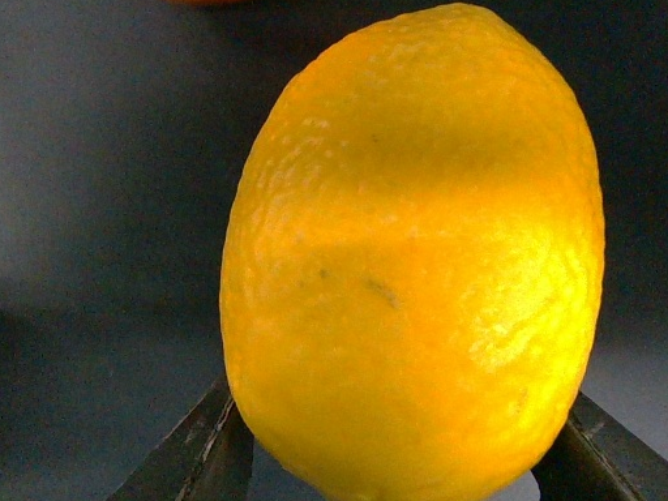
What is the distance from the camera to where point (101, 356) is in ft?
0.688

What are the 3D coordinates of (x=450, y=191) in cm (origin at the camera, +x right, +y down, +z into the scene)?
(1.4, -0.7, 6.4)

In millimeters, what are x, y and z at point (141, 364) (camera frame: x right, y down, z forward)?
(-77, 46, 207)

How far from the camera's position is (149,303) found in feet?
0.697

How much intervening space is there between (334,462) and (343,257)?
0.085 feet

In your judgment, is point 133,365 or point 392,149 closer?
point 392,149

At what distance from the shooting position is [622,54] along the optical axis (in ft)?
0.689

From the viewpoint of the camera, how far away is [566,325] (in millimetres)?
65

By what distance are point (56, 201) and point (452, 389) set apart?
0.212m

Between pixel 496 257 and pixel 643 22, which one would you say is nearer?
pixel 496 257

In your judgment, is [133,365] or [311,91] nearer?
[311,91]

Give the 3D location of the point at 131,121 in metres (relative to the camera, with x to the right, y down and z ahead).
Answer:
(-0.087, -0.055, 0.226)

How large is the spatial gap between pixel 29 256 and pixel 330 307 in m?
0.204

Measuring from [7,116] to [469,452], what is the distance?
0.245m

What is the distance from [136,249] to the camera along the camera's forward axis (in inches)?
8.56

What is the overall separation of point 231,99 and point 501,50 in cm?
16.7

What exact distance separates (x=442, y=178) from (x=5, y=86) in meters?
0.238

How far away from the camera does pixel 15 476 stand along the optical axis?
0.665 feet

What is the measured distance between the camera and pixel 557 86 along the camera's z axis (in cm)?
7.7

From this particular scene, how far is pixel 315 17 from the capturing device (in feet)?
0.738

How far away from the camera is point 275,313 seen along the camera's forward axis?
0.066m
